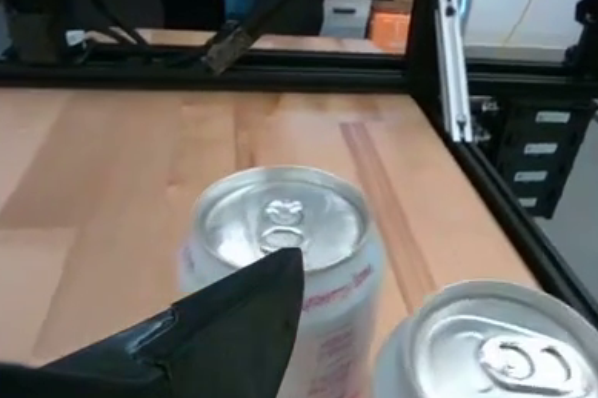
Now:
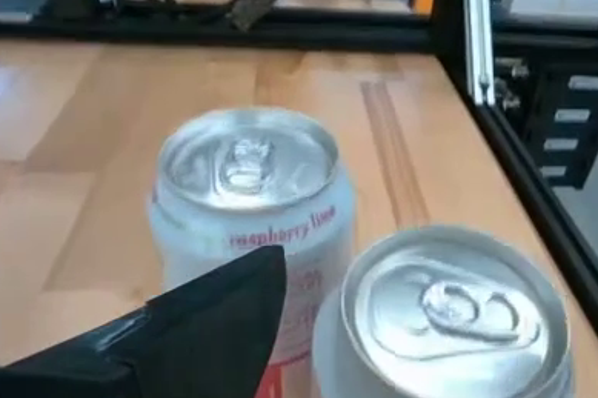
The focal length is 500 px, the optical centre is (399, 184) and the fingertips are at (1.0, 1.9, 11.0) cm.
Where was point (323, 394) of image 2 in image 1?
out of view
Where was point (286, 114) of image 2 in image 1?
[312, 172]
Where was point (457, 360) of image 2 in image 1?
out of view
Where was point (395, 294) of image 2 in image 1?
[451, 349]
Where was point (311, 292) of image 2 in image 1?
[345, 352]
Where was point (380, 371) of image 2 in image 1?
out of view
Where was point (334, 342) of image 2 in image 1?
out of view
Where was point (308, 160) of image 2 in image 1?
[340, 218]
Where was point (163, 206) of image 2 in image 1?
[198, 270]
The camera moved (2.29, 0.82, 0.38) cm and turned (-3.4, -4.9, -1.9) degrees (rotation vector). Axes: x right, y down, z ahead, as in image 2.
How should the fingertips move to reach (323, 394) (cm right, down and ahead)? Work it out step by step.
Match in image 1: out of view, so can't triangulate
Estimated depth ≈ 11.0 cm
Right of the camera = (x - centre x) * depth / focal length = (323 - 399) * 11.0 / 500 = -1.7 cm
Down from the camera = (y - centre y) * depth / focal length = (394 - 184) * 11.0 / 500 = 4.6 cm
From the fingertips = (right, down, depth) - fingertips = (-1.7, 4.6, 11.0) - (1.0, 1.9, 11.0) = (-2.7, 2.7, 0.0) cm
Would closing now pinch that exact spot? no
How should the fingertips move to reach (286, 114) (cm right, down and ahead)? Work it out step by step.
Match in image 1: (312, 172)
Lens distortion: small
With the camera's turn undone = (312, 172) rotated by (3.4, 4.9, 1.9) degrees = (356, 140)
Parallax in x = 356 - 286 = 70 px
Pixels from centre = 356 - 399 = -43 px
Depth = (focal length * move right - pixels from centre * move ahead) / parallax = (500 * 2.29 - (-43) * 0.38) / 70 = (1145 - (-16.34)) / 70 = 1161.34 / 70 = 16.6 cm
Right of the camera = (x - centre x) * depth / focal length = (286 - 399) * 16.6 / 500 = -3.8 cm
Down from the camera = (y - centre y) * depth / focal length = (114 - 184) * 16.6 / 500 = -2.3 cm
From the fingertips = (right, down, depth) - fingertips = (-3.8, -2.3, 16.6) - (1.0, 1.9, 11.0) = (-4.8, -4.2, 5.6) cm
Would closing now pinch that exact spot? no
